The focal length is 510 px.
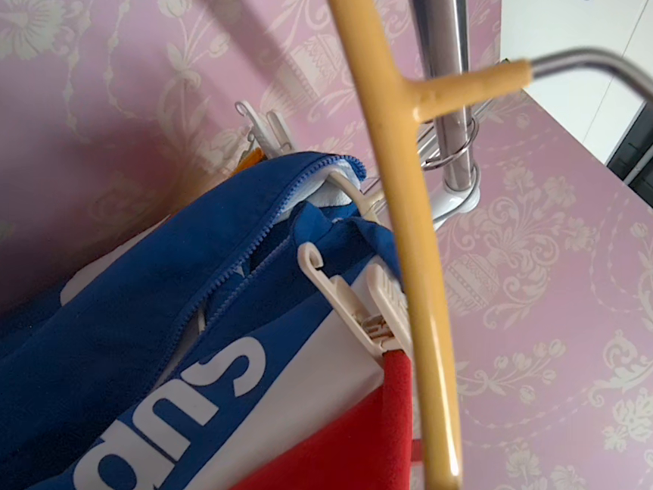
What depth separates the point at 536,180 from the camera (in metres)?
0.76

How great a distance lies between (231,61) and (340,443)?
0.32 metres

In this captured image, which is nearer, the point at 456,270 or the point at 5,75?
the point at 5,75

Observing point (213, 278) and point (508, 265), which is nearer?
point (213, 278)

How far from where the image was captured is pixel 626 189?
71.7 centimetres

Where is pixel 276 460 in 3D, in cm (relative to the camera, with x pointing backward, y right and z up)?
(-21.8, -1.9, -8.4)

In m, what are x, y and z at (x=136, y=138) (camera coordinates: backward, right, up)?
(-0.427, -0.147, 0.080)

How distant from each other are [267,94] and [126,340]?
252mm

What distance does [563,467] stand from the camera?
67.9cm

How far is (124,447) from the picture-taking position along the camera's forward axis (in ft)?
0.80

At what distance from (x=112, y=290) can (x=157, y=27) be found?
170 mm

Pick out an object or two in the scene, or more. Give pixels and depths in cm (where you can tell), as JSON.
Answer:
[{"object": "pale clothespin", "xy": [380, 298], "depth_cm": 21.5}, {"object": "yellow hanger", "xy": [444, 421]}, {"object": "blue-red-white jacket", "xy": [141, 421], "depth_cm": 24.9}]

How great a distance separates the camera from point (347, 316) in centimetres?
22.3

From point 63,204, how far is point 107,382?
16.1cm

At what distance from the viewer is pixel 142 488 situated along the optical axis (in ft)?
0.77

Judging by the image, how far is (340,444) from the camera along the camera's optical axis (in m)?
0.21

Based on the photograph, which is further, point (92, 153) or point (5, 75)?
point (92, 153)

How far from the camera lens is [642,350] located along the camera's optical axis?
0.67 meters
